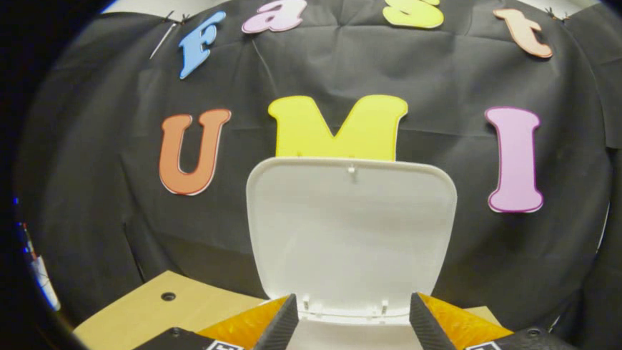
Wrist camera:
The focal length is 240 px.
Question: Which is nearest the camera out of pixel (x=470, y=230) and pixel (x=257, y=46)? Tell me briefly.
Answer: It looks like pixel (x=470, y=230) is nearer.

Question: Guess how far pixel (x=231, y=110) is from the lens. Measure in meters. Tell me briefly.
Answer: Depth: 0.625 m.

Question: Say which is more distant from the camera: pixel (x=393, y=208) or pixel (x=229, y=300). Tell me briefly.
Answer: That's pixel (x=229, y=300).

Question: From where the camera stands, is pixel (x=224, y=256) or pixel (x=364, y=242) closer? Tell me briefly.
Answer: It looks like pixel (x=364, y=242) is nearer.

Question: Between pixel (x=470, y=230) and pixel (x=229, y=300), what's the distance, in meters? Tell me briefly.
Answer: Straight line: 0.719 m.

